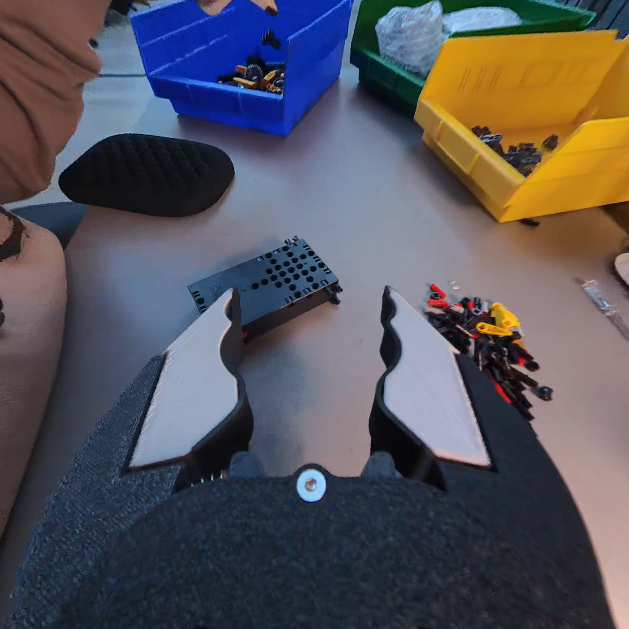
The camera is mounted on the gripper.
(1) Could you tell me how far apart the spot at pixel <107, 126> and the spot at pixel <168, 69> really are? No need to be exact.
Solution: Roughly 12 centimeters.
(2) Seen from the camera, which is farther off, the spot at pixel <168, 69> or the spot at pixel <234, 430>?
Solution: The spot at pixel <168, 69> is the farther one.
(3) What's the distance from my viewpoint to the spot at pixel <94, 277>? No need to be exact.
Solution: I'd estimate 24 centimeters.
